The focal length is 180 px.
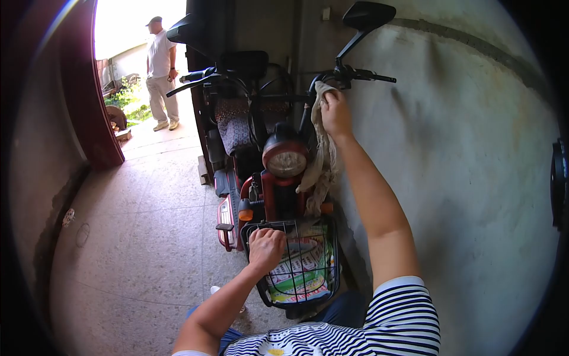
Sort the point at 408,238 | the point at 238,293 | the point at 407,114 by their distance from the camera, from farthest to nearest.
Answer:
the point at 407,114 > the point at 238,293 > the point at 408,238

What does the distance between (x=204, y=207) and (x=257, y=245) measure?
99.9 centimetres

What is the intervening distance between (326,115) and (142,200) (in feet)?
5.39

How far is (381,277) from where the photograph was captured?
0.22m

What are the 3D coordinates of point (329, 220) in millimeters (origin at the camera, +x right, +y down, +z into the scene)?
(132, 111, 542)

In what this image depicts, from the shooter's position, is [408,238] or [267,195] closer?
[408,238]

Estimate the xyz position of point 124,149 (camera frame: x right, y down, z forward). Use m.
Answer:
(-2.310, -0.499, 1.782)

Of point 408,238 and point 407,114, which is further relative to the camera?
point 407,114

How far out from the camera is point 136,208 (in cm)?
116.4

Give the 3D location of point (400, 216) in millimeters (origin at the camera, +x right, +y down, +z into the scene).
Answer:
(188, 54, 257)

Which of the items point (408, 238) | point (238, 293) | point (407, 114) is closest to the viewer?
point (408, 238)

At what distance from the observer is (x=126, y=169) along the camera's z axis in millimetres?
1468

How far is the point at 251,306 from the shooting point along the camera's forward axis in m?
0.82

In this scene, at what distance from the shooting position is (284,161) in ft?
1.53

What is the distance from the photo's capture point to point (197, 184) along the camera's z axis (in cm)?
139.9

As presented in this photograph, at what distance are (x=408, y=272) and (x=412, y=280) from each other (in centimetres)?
4.3

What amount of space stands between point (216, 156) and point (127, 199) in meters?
1.05

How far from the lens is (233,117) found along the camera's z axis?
0.98 metres

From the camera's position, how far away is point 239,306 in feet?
1.07

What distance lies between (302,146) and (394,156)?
33.8cm

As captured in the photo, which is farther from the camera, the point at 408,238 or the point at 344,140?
the point at 344,140

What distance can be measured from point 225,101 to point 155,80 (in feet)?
5.32

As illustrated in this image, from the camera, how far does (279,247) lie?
1.337 feet
